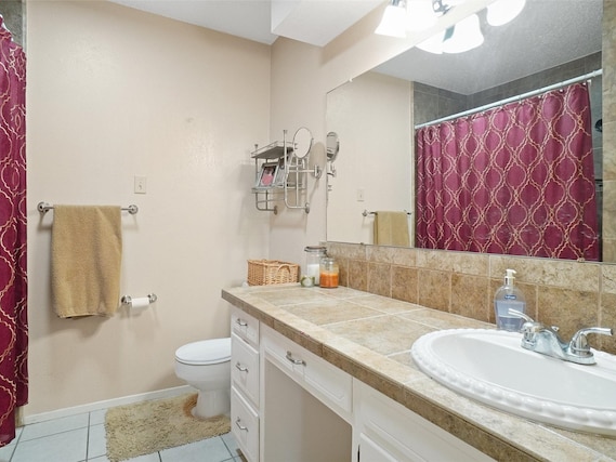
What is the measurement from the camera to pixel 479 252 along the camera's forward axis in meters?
1.18

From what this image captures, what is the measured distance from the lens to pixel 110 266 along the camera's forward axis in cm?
196

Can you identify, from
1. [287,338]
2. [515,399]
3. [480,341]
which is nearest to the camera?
[515,399]

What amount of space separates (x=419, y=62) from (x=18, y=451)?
8.49 ft

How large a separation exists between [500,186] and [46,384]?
8.07ft

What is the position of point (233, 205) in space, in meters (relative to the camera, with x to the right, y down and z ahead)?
(-0.54, -0.19, 2.45)

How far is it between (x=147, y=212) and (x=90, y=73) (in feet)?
2.87

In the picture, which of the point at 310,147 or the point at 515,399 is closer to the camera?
the point at 515,399

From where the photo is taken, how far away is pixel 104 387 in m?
2.03

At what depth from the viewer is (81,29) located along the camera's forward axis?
1967 millimetres

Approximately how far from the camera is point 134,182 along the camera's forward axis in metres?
2.11

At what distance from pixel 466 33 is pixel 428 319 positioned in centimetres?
104

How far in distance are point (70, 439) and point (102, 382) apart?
0.33 m

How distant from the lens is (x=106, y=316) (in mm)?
2047

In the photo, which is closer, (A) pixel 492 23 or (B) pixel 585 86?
(B) pixel 585 86

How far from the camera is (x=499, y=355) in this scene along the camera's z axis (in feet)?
2.91

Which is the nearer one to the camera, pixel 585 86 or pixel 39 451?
pixel 585 86

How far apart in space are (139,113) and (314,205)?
1.25 meters

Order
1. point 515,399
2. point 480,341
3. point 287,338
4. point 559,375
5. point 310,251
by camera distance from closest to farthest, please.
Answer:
point 515,399 → point 559,375 → point 480,341 → point 287,338 → point 310,251

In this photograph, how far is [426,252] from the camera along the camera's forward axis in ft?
4.45

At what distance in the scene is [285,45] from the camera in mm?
2386

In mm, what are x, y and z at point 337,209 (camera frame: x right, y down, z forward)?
(159, -118, 1871)

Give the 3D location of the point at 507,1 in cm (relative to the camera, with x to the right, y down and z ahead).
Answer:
(65, -74, 112)
